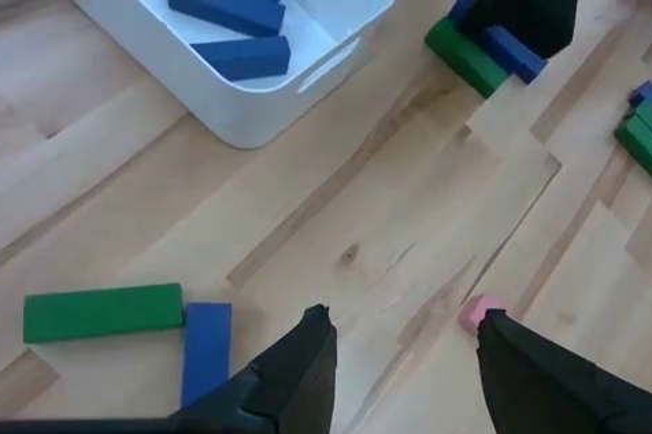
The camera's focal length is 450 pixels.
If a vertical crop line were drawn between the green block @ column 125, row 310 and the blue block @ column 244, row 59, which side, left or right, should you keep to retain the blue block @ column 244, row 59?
right
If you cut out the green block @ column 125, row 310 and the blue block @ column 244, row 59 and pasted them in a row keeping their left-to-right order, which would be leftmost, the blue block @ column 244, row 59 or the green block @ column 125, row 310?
the green block
